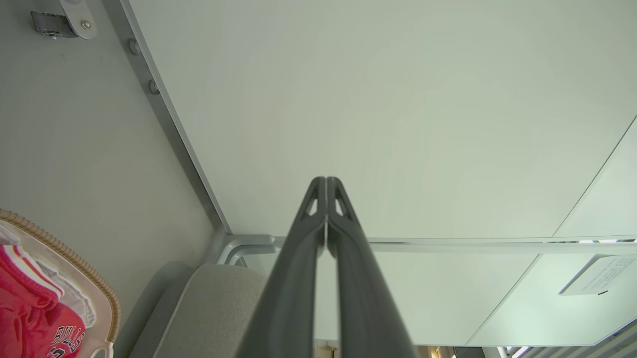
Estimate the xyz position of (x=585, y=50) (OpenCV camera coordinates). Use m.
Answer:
(0.522, -0.232, 0.438)

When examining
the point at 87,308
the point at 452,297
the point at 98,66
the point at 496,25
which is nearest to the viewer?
the point at 87,308

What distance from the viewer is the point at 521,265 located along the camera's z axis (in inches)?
32.93

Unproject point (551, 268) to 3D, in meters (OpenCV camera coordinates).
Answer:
(0.840, 0.359, 0.829)

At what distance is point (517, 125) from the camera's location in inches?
21.45

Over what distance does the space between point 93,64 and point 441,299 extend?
1381 mm

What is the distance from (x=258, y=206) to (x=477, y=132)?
65.8 cm

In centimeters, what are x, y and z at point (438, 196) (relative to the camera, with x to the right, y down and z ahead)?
(35.3, 8.0, 70.6)

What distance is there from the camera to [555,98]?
1.638 ft

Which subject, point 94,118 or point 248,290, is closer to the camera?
point 94,118

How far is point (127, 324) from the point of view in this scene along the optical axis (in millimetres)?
545

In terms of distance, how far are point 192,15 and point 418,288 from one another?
1166 millimetres

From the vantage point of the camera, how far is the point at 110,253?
0.516m

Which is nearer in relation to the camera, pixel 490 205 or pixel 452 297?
pixel 490 205

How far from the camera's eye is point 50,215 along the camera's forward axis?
402 mm

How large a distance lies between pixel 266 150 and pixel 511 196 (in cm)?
70.3

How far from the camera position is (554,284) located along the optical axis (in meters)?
0.888

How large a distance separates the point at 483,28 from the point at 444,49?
7.5 centimetres

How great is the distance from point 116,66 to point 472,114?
0.825 meters

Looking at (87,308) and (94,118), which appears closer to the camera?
(87,308)

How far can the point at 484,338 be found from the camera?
1201 mm

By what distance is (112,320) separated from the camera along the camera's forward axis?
36.6cm

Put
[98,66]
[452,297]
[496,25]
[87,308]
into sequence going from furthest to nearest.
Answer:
[452,297] > [98,66] > [496,25] > [87,308]
